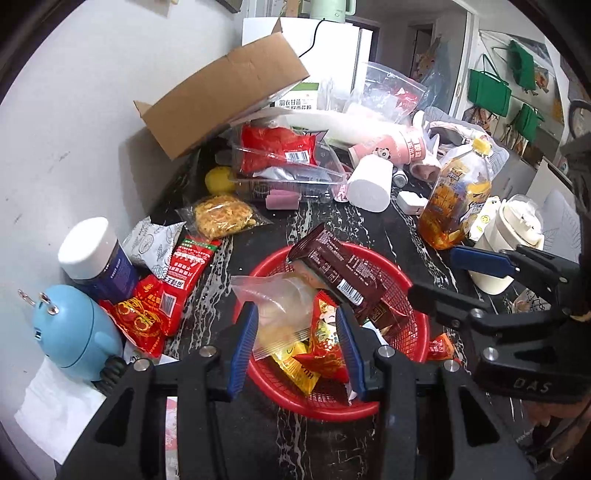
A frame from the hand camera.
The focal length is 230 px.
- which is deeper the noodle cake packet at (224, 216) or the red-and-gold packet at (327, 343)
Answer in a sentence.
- Out of the noodle cake packet at (224, 216) and the red-and-gold packet at (327, 343), the one further from the camera is the noodle cake packet.
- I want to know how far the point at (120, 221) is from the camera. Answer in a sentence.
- Measured from the camera, the point at (120, 221) is 11.0 inches away.
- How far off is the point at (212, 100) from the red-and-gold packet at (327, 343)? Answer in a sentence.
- Measured point to point, the red-and-gold packet at (327, 343) and the point at (212, 100) are 12.1 inches apart.
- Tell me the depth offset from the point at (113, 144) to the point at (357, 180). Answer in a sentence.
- From the viewpoint, the point at (357, 180) is farther than the point at (113, 144) by approximately 5.3 inches.
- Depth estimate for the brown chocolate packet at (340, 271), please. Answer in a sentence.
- The distance between the lens and the brown chocolate packet at (340, 271) is 7.9 inches.
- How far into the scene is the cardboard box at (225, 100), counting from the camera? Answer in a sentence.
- Seen from the camera, the cardboard box at (225, 100) lies at a depth of 9.5 inches.
